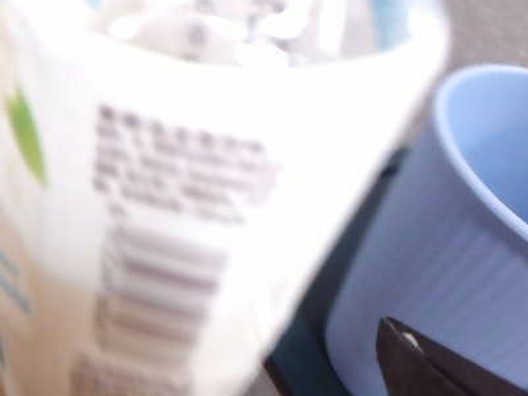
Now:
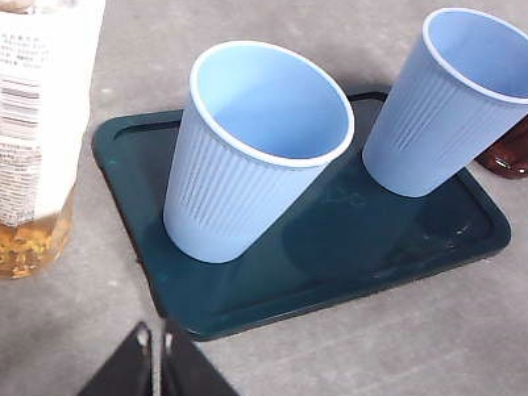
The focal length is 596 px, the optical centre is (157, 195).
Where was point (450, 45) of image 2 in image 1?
out of view
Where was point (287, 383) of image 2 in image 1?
out of view
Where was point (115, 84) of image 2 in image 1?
hidden
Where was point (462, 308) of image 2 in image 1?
out of view
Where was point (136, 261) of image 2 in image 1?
out of view
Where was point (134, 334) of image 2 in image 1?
on the gripper
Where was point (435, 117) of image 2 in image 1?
out of view
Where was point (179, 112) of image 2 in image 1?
hidden
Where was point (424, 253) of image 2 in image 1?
out of view
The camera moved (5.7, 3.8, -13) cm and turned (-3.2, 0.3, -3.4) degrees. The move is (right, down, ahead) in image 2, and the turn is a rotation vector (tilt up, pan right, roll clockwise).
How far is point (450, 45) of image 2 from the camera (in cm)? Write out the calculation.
In image 1: out of view, so can't triangulate
Estimated depth ~ 38.7 cm
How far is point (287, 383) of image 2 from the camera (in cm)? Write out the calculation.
In image 1: out of view, so can't triangulate
Estimated depth ~ 32.0 cm
